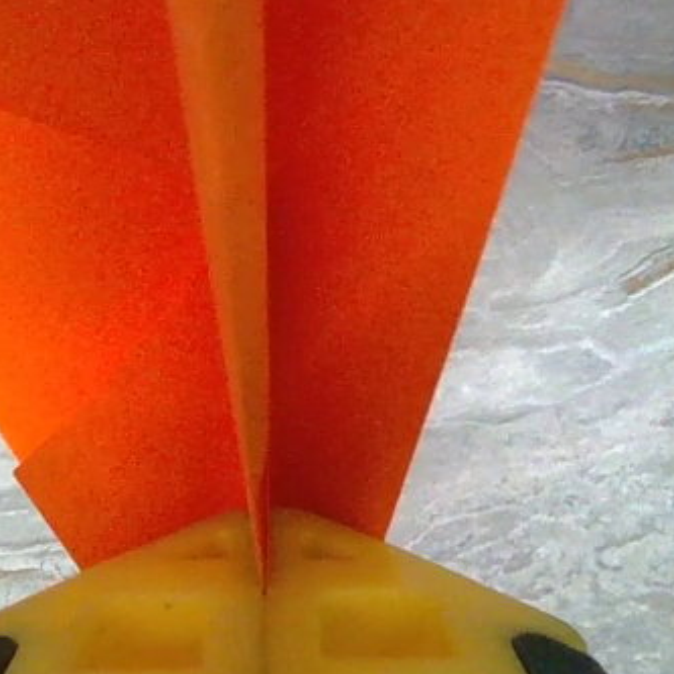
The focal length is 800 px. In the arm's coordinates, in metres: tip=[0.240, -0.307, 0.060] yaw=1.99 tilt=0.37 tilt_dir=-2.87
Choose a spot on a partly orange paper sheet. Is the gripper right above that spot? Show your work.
Partly orange paper sheet: pixel (154, 57)
Where the gripper would land: (245, 438)
Gap right in the picture: about -0.011 m
Gap up in the picture: about 0.056 m
Picture right, in the arm's axes = (cos(yaw), sin(yaw)) = (cos(1.99), sin(1.99)) = (-0.407, 0.913)
Picture up, in the arm's axes = (-sin(yaw), cos(yaw)) = (-0.913, -0.407)
Move = gap right * picture right + gap up * picture up = -0.011 * (-0.407, 0.913) + 0.056 * (-0.913, -0.407) = (-0.047, -0.033) m
Goal = tip + move = (0.240, -0.307) + (-0.047, -0.033) = (0.193, -0.340) m
Distance to move = sqrt((-0.047)^2 + (-0.033)^2) = 0.057 m
Lined up (within 0.02 m)? 0.057 >= 0.02, so no
